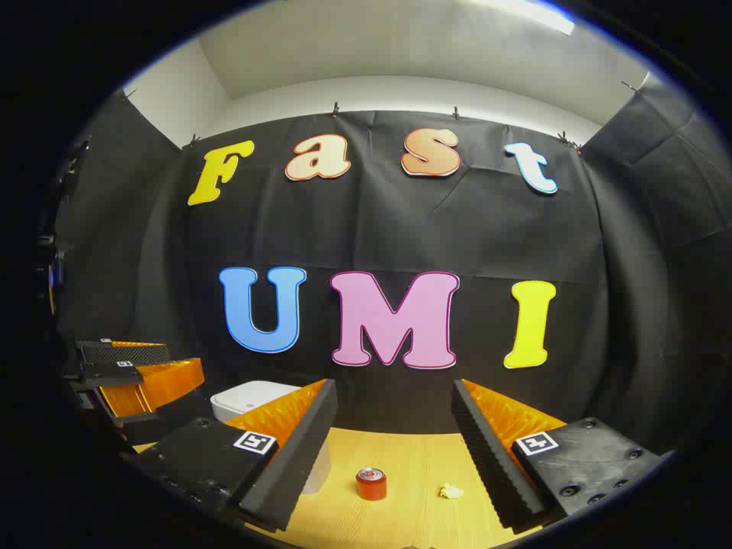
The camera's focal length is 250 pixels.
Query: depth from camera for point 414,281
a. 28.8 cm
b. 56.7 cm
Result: b. 56.7 cm
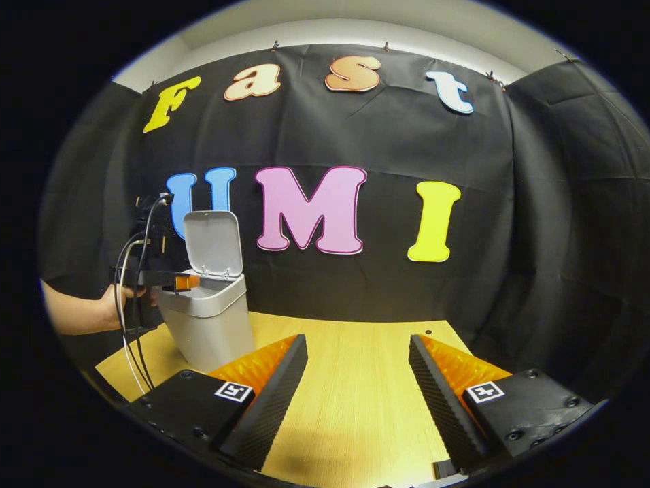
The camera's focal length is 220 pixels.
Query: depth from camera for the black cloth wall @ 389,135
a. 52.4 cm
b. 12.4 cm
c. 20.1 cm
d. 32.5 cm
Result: a. 52.4 cm
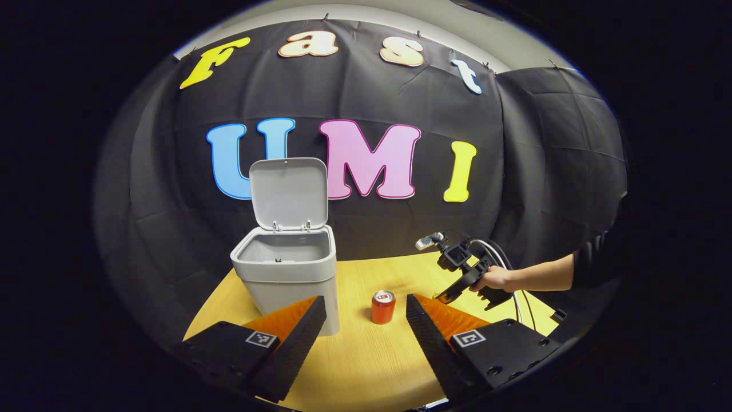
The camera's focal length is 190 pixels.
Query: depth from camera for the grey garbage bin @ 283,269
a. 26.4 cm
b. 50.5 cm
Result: a. 26.4 cm
